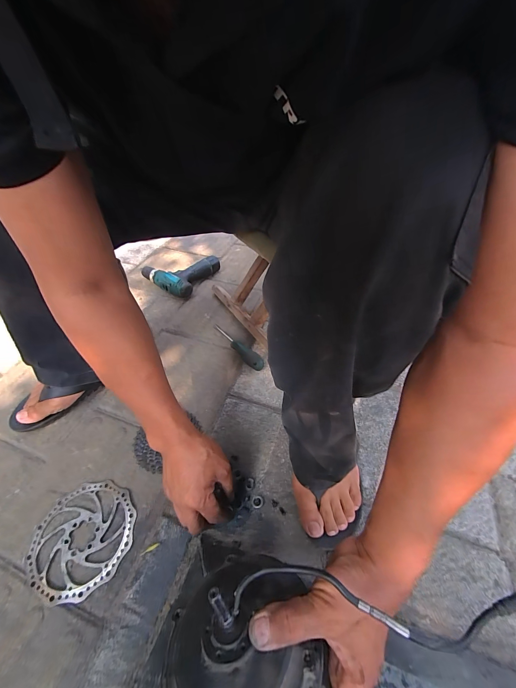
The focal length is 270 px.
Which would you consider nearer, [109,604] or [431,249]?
[431,249]

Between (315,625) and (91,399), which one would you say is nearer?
(315,625)

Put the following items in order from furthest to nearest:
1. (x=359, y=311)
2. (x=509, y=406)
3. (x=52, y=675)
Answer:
(x=52, y=675), (x=509, y=406), (x=359, y=311)

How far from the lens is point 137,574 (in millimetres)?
392

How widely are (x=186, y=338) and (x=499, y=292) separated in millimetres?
643

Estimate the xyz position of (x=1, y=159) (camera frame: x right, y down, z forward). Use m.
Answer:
(-0.198, -0.142, 0.211)

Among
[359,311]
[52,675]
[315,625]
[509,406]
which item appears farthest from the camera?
[52,675]

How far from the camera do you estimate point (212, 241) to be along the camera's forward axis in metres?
1.066

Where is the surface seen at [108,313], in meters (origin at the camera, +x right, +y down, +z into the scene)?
(-0.177, -0.036, 0.324)

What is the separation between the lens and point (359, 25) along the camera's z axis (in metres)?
0.123

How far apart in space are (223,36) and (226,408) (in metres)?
0.523

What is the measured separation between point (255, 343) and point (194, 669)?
1.761 ft

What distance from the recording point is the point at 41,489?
1.535ft

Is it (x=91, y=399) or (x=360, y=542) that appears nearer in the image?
(x=360, y=542)

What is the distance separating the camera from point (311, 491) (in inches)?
16.78

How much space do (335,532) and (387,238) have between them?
0.424m

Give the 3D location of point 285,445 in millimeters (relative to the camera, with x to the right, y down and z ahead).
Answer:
(52, 193, 519)

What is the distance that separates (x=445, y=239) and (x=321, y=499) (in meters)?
0.405

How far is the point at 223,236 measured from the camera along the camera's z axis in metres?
1.095

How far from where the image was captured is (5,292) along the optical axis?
407 mm

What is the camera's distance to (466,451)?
224mm

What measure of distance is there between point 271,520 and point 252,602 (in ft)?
0.595

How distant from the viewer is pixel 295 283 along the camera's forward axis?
0.754ft
